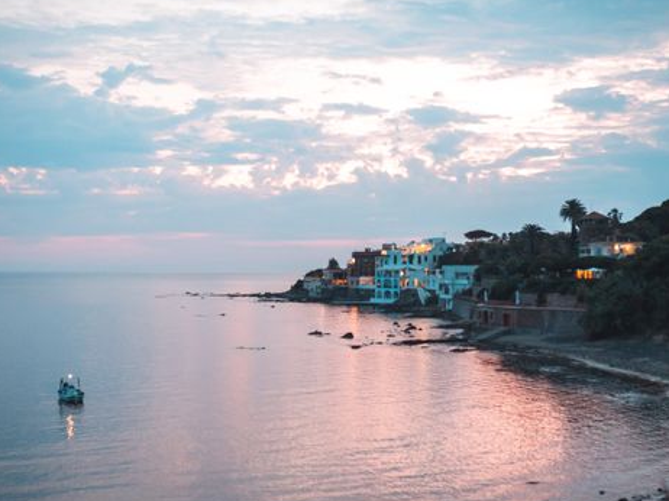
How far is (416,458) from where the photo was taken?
3072cm

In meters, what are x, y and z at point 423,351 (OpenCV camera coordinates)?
(8.44, 9.59, 70.76)

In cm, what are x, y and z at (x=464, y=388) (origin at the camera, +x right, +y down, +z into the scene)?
(856, 916, 4922)

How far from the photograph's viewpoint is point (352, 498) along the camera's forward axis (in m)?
24.8

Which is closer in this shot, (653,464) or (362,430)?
(653,464)

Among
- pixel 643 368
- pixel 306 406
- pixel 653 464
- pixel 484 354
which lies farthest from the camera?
pixel 484 354

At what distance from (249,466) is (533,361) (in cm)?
3864

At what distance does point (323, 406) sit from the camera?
1711 inches

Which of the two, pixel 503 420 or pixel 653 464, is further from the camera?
pixel 503 420

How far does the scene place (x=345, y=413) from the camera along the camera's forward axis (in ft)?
134

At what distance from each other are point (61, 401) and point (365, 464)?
70.7 feet

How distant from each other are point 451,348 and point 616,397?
29369mm

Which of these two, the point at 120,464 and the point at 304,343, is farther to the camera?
the point at 304,343

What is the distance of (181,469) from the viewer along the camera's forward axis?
2895 cm

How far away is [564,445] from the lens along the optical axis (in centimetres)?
3269

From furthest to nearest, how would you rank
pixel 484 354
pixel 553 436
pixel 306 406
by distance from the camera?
pixel 484 354 > pixel 306 406 > pixel 553 436

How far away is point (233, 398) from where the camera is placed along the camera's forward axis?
4636 cm

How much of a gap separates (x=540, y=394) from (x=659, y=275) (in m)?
28.4

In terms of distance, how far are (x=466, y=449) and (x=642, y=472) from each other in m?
7.44

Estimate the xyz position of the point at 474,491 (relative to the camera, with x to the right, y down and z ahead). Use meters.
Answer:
(4.87, 8.41, 25.79)

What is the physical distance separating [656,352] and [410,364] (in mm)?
19341

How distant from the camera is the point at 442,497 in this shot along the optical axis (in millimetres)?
25041

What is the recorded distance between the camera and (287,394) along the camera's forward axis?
4778 centimetres
